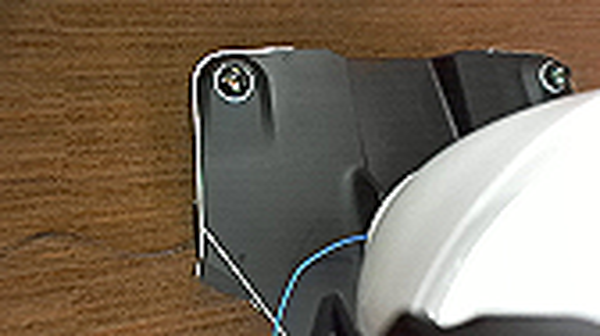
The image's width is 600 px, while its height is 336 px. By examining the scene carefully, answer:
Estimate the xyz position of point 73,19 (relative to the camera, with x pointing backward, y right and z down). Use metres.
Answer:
(-0.655, -0.459, -0.301)

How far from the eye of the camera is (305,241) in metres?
0.415

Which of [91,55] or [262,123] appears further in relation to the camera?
[91,55]

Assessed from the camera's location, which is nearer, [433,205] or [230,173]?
[433,205]

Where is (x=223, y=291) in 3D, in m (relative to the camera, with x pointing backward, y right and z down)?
(-0.423, -0.100, 0.161)

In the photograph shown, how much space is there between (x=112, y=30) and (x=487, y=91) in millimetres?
704

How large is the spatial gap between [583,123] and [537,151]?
2.3cm

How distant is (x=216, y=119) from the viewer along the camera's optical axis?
444 millimetres

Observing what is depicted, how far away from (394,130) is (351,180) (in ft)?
0.467

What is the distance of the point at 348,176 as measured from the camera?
0.449m

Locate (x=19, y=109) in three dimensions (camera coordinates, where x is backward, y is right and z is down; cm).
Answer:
(-63.1, -54.7, -11.5)

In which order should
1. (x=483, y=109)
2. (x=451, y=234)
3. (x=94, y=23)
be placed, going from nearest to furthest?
(x=451, y=234) → (x=483, y=109) → (x=94, y=23)

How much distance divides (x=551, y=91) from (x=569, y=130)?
0.554m

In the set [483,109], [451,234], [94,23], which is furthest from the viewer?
[94,23]

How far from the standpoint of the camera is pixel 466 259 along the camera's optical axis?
0.432 ft

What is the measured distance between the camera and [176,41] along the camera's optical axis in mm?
577

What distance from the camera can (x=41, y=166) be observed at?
2.033 feet

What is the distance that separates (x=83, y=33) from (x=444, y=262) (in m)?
0.774

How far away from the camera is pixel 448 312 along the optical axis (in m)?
0.137

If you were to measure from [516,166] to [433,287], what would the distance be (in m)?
0.062

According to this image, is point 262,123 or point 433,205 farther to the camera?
point 262,123

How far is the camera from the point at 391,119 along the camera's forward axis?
539 mm

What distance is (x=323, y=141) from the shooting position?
18.10 inches
